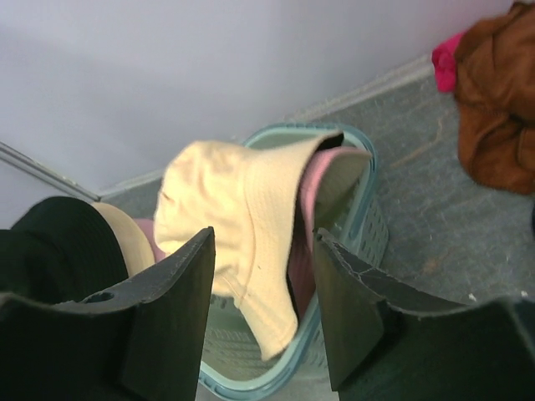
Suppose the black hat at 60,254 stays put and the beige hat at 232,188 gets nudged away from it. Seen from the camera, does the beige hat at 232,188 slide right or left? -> right
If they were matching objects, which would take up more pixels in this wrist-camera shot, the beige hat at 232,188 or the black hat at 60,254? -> the beige hat
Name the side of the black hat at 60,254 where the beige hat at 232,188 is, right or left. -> right
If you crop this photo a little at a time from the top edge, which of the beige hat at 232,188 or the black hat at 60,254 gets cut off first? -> the beige hat
